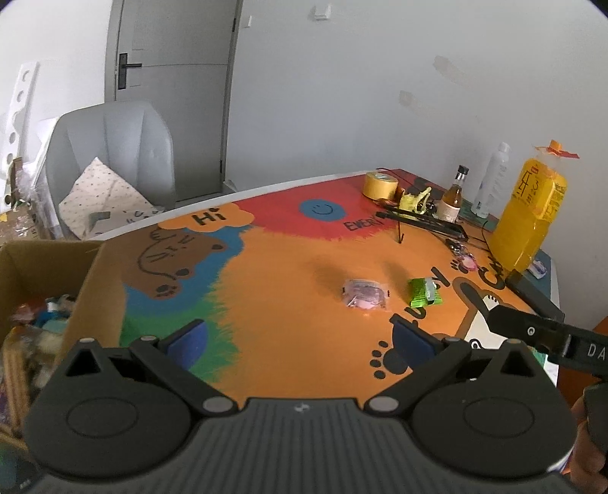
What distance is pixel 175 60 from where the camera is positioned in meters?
1.327

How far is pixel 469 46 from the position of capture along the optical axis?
61.3 cm

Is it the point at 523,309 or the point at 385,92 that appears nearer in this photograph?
the point at 523,309

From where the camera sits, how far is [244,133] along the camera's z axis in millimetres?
1712

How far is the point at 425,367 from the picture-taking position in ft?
0.247

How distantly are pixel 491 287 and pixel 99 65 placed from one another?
197.3 centimetres

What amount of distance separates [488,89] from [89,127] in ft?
4.302

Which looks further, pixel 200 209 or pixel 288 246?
pixel 200 209

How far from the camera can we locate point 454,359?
0.254ft

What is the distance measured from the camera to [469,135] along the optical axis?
0.748 m

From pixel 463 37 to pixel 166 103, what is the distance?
1656 mm

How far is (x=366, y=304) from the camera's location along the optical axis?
1.114 ft

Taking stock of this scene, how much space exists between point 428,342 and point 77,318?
0.731ft

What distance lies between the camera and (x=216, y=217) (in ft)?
1.571

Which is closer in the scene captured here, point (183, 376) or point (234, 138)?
point (183, 376)

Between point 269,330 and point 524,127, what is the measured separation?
0.895 m

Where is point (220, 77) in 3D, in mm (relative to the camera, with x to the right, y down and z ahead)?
(-553, -1199, 1596)

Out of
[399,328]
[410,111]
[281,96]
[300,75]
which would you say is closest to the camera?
[399,328]

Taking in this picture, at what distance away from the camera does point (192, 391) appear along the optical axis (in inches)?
2.47

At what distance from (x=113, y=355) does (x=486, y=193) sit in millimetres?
860

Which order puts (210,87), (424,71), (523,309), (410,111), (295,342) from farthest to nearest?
(210,87), (410,111), (424,71), (523,309), (295,342)

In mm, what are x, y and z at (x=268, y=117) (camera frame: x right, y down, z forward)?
(-194, -787, 1486)

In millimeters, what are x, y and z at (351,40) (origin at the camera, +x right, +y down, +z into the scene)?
(208, -897, 929)
